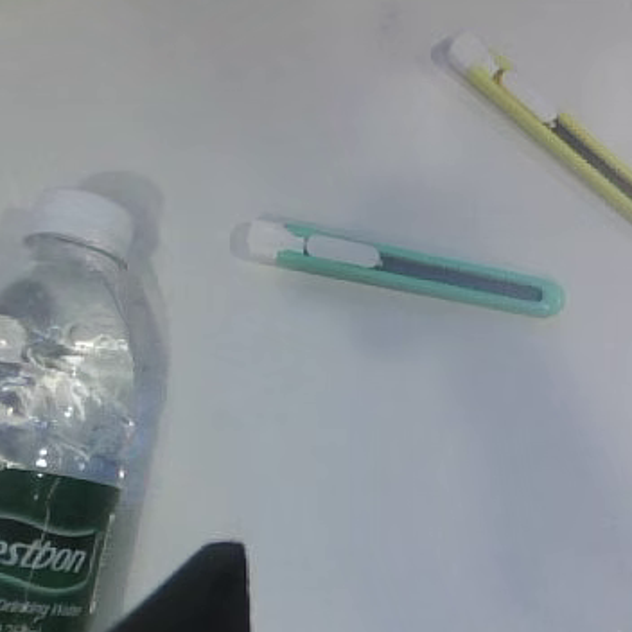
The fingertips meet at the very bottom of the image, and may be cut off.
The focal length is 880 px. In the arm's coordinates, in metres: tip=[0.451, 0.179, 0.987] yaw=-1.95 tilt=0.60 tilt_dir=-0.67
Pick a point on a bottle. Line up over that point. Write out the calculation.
Bottle: pixel (6, 503)
Spot straight below the gripper: (328, 572)
Error right in the picture ≈ -0.099 m
Error up in the picture ≈ 0.021 m
Picture right, in the arm's axes = (cos(yaw), sin(yaw)) = (cos(-1.95), sin(-1.95)) = (-0.370, -0.929)
Picture up, in the arm's axes = (-sin(yaw), cos(yaw)) = (0.929, -0.370)
Move = error right × picture right + error up × picture up = -0.099 × (-0.370, -0.929) + 0.021 × (0.929, -0.370) = (0.056, 0.084) m
Goal = tip + move = (0.451, 0.179) + (0.056, 0.084) = (0.507, 0.263) m
Distance to move = √(0.056² + 0.084²) = 0.101 m
Lined up to begin with (within 0.02 m)? 0.101 ≥ 0.02, so no
